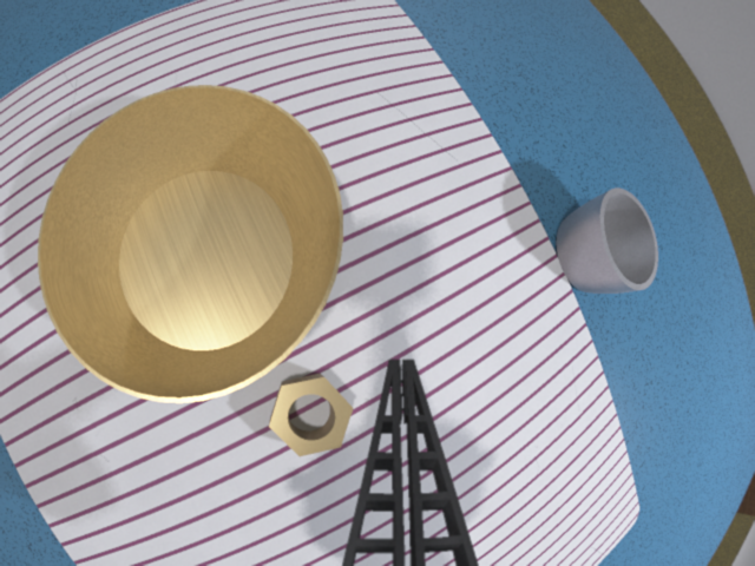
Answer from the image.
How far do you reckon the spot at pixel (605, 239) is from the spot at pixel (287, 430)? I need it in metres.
0.188 m.

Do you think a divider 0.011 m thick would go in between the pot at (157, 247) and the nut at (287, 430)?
Yes.

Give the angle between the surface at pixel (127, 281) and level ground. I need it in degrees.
1 degree.

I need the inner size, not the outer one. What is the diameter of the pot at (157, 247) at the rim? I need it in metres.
0.116 m.

